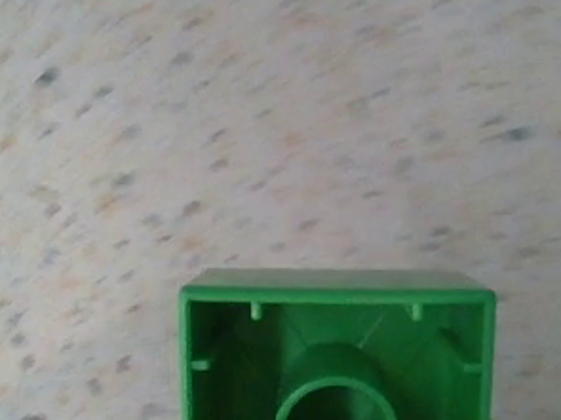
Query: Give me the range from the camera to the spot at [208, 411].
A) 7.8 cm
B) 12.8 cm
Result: A) 7.8 cm
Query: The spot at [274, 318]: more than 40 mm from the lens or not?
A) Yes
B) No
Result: A) Yes
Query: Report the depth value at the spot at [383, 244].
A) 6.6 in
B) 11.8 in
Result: A) 6.6 in
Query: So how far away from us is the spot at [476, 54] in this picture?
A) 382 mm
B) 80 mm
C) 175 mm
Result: C) 175 mm
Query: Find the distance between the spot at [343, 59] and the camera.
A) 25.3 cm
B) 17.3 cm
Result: B) 17.3 cm
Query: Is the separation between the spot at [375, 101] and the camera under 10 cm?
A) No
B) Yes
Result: A) No
